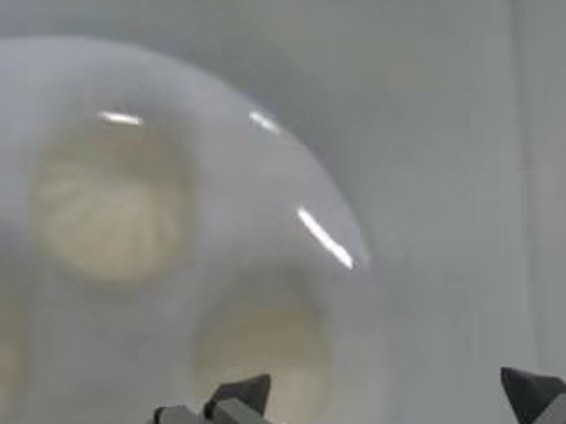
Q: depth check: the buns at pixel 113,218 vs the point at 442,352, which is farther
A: point at 442,352
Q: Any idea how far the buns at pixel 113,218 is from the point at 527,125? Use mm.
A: 373
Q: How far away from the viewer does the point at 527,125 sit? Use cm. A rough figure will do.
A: 50
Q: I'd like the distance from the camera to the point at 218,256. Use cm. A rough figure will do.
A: 34
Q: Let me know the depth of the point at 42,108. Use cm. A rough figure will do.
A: 30
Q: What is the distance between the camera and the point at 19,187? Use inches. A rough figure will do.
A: 12
